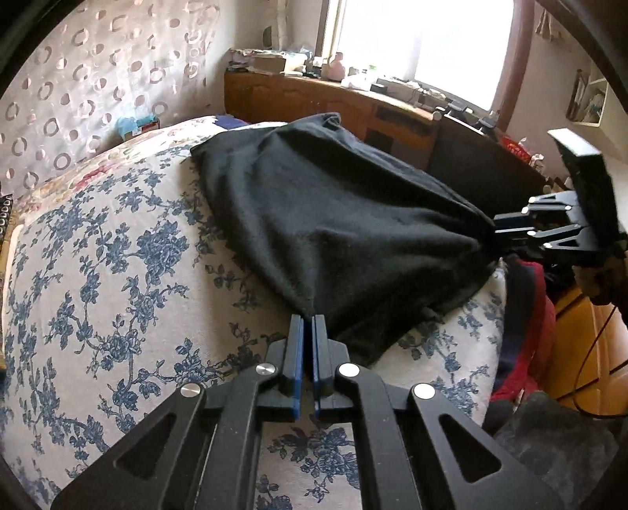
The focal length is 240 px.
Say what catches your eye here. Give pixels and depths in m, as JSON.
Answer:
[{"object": "blue-flowered bed cover", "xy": [118, 275], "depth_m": 0.166}, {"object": "wooden dresser", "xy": [314, 98], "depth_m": 1.255}, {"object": "black garment", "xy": [345, 220], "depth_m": 0.210}]

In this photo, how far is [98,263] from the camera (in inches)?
6.66

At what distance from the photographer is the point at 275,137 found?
30.2 centimetres

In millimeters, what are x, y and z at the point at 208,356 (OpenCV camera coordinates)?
(-63, 59, 140)

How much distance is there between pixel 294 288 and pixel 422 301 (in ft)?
0.333

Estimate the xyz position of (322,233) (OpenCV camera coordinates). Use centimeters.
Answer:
(1.2, -2.5, 19.2)

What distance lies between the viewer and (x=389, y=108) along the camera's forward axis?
1.028 m

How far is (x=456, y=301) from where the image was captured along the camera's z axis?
0.191 meters

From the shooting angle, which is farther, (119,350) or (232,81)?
(232,81)

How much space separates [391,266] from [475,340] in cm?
10.7

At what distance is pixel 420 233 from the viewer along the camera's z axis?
19.5cm

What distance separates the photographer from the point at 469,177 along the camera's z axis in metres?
0.601

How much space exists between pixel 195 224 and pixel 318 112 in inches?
55.87

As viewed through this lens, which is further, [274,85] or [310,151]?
[274,85]

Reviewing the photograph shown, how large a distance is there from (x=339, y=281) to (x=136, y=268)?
0.563 feet

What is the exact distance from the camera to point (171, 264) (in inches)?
7.20

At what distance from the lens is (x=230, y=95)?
1.671 metres

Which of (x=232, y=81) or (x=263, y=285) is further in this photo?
(x=232, y=81)
